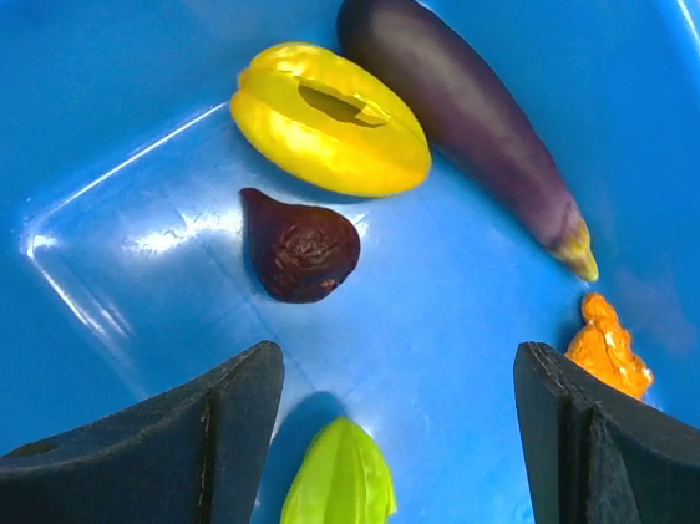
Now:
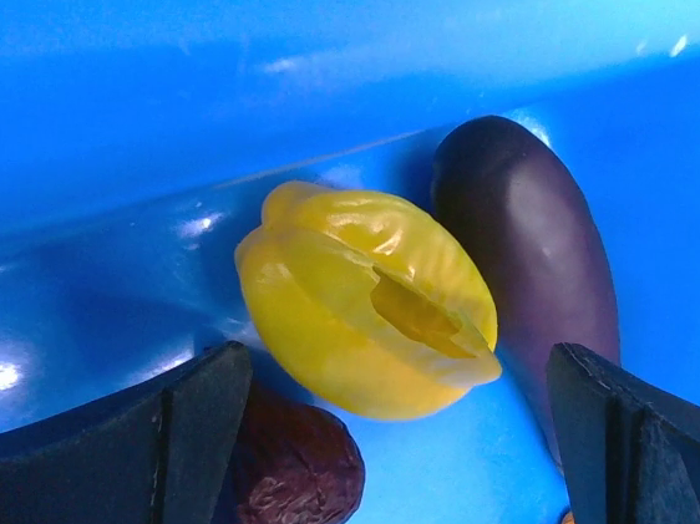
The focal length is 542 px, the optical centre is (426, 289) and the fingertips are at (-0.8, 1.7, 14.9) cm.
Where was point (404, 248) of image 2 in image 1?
[312, 64]
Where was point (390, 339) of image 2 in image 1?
[324, 120]
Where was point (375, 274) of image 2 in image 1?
[296, 79]
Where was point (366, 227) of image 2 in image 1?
[290, 58]
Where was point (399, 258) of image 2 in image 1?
[310, 69]
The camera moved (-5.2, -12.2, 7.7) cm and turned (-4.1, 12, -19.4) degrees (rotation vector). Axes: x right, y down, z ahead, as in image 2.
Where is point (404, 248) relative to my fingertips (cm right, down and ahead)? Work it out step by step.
Same point in image 1: (312, 64)
Lens distortion: small
Corrected for the turn = (312, 64) rotated by (4.1, -12, 19.4) degrees = (281, -44)
Disparity in y = -44 - 248 = -292 px
Pixels from centre = -44 - 289 = -333 px
Depth = (focal length * move down - pixels from centre * move ahead) / disparity = (542 * (-12.2) - (-333) * 7.7) / (-292) = (-6612.4 - (-2564.1)) / (-292) = -4048.3 / (-292) = 13.9 cm
Right of the camera = (x - centre x) * depth / focal length = (404 - 426) * 13.9 / 542 = -0.6 cm
Down from the camera = (y - centre y) * depth / focal length = (248 - 289) * 13.9 / 542 = -1.1 cm
Offset = (right, down, depth) - fingertips = (-0.6, -1.1, 13.9) - (-0.8, 1.7, 14.9) = (0.2, -2.8, -1.0) cm
Is that point where the fingertips would close? no
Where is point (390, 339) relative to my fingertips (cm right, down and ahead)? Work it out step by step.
Same point in image 1: (324, 120)
Lens distortion: small
Corrected for the turn = (324, 120) rotated by (4.1, -12, 19.4) degrees = (273, 20)
Disparity in y = 20 - 339 = -319 px
Pixels from centre = 20 - 289 = -269 px
Depth = (focal length * move down - pixels from centre * move ahead) / disparity = (542 * (-12.2) - (-269) * 7.7) / (-319) = (-6612.4 - (-2071.3)) / (-319) = -4541.1 / (-319) = 14.2 cm
Right of the camera = (x - centre x) * depth / focal length = (390 - 426) * 14.2 / 542 = -0.9 cm
Down from the camera = (y - centre y) * depth / focal length = (339 - 289) * 14.2 / 542 = 1.3 cm
Offset = (right, down, depth) - fingertips = (-0.9, 1.3, 14.2) - (-0.8, 1.7, 14.9) = (-0.1, -0.4, -0.7) cm
Is that point where the fingertips would close? yes
